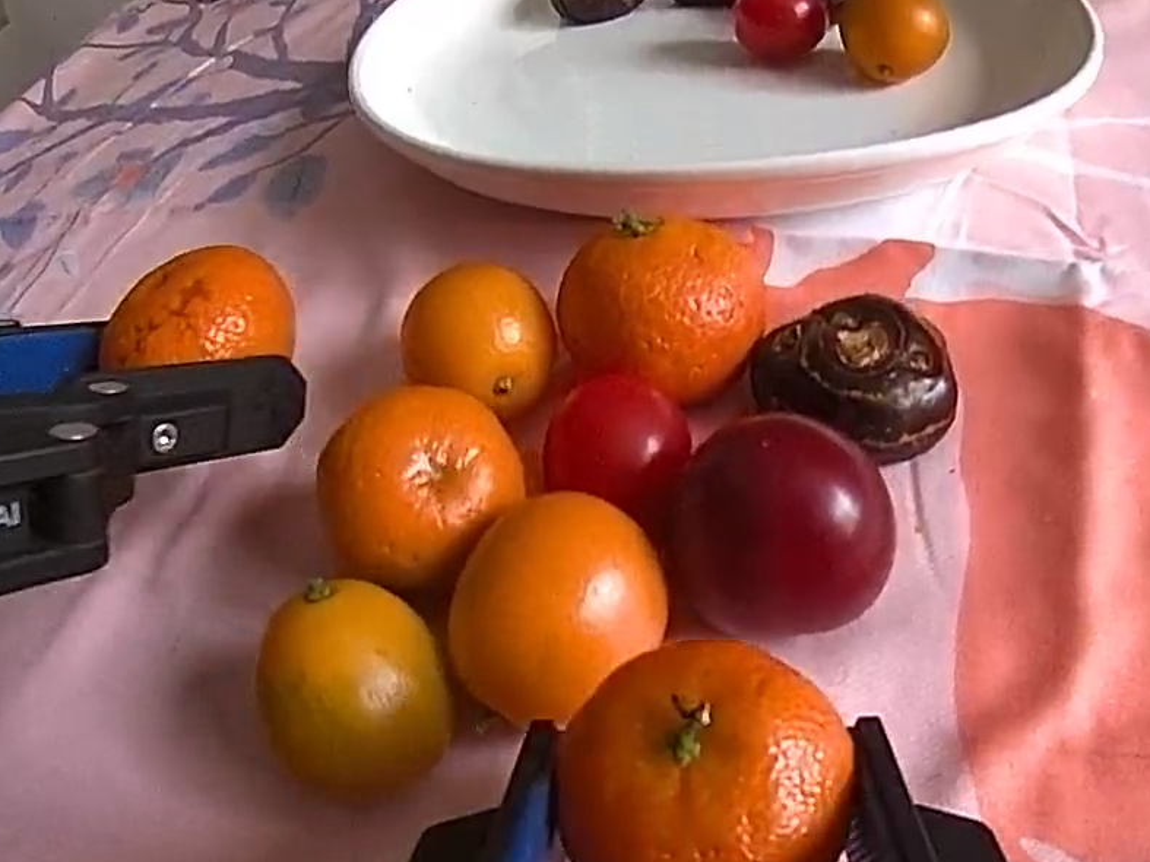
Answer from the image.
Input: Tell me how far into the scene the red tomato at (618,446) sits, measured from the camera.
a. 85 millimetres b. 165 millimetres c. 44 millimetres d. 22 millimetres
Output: b.
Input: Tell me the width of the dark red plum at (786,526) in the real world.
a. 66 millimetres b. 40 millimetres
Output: b.
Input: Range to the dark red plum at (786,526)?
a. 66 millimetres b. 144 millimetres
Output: b.
